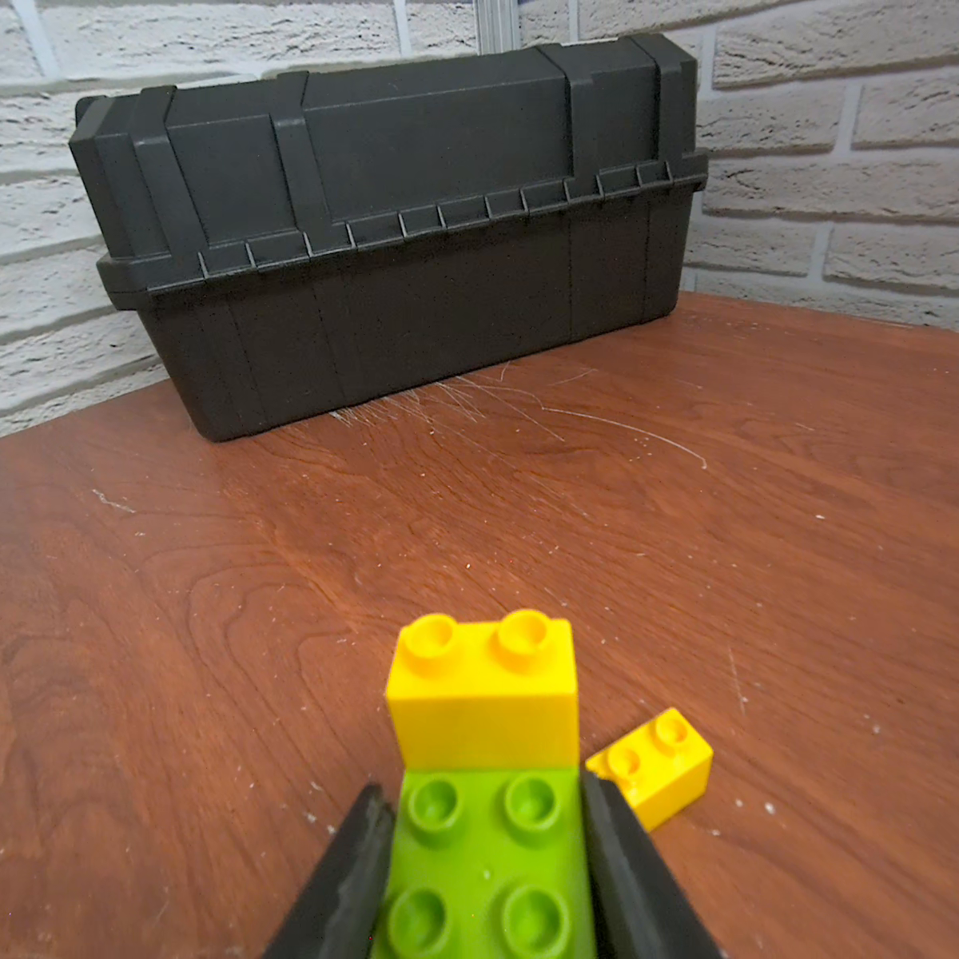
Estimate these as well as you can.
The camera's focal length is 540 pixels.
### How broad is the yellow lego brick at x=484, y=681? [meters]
Close to 0.029 meters.

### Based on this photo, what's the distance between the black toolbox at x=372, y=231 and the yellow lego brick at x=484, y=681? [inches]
About 12.5 inches apart.

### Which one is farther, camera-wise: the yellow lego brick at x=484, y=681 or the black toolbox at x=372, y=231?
The black toolbox is deeper.

